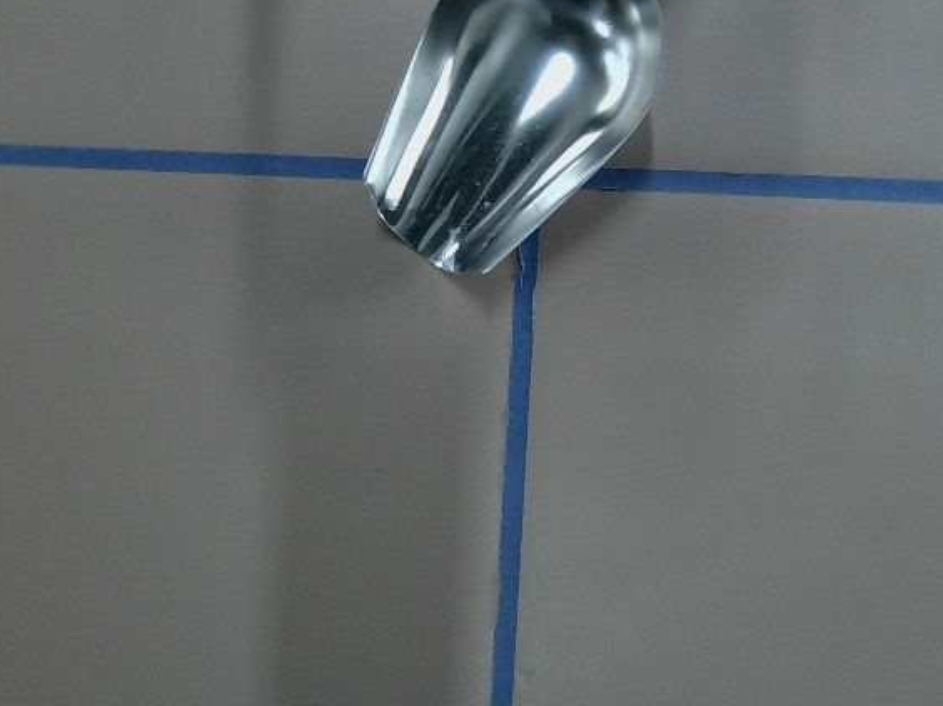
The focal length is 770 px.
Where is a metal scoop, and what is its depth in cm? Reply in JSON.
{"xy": [534, 64], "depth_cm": 32.4}
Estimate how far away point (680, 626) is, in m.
0.34
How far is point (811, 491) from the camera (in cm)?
33.8
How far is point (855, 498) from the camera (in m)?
0.34
